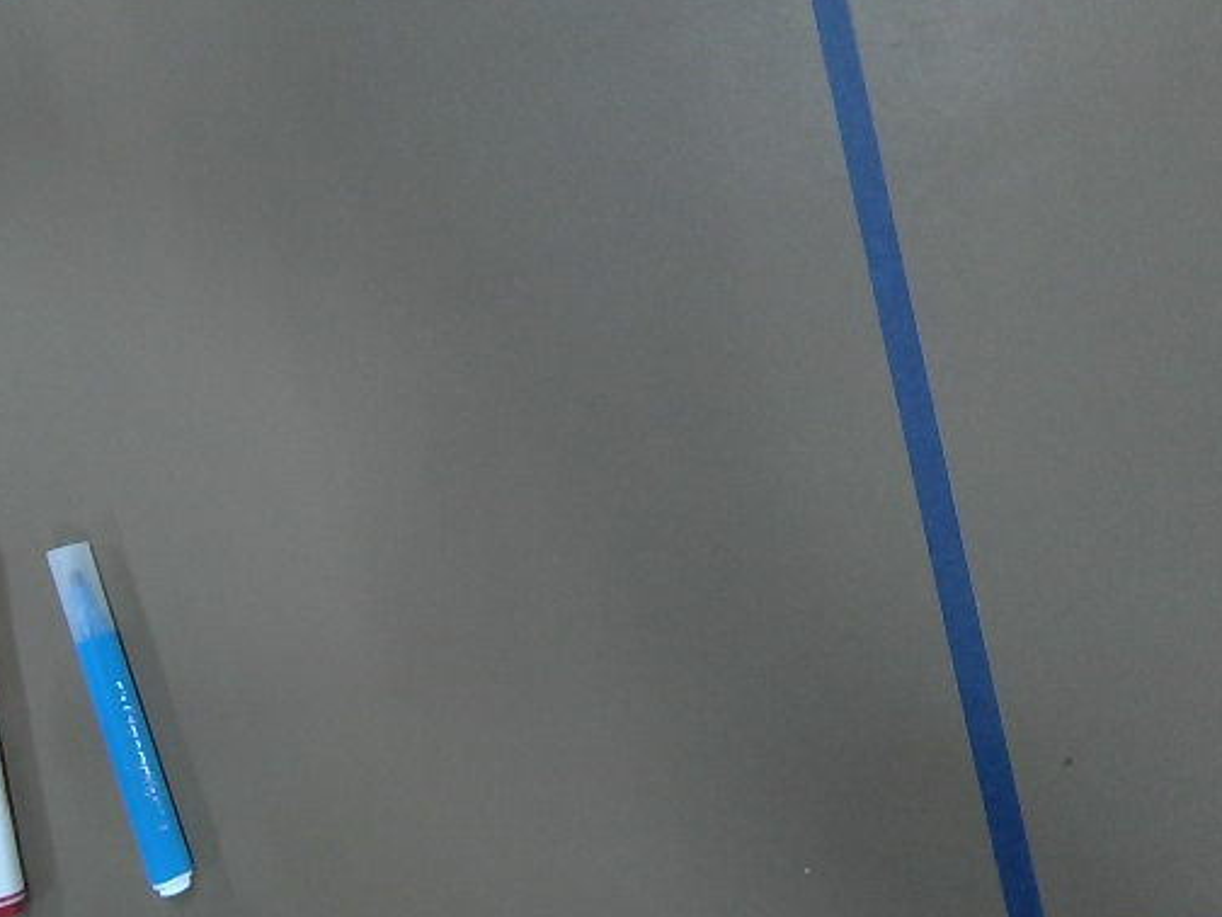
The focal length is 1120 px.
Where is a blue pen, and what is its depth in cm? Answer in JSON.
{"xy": [120, 714], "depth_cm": 41.0}
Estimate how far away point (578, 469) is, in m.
0.371
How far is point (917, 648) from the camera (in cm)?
34.4
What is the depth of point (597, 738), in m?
0.373
